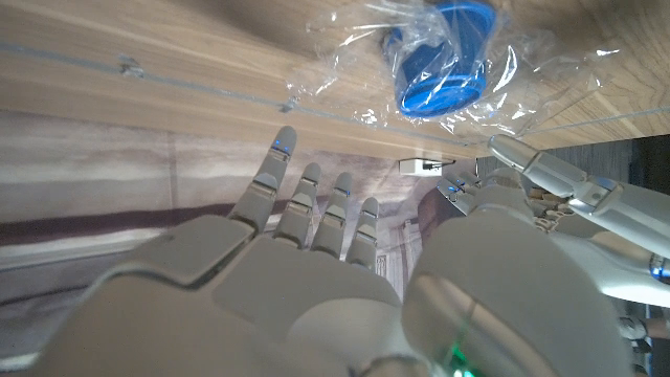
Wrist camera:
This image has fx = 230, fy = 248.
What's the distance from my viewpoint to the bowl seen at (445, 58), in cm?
15.4
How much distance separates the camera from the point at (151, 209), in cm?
46.1
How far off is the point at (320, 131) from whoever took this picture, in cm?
46.4
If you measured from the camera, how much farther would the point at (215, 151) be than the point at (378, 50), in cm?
32.0
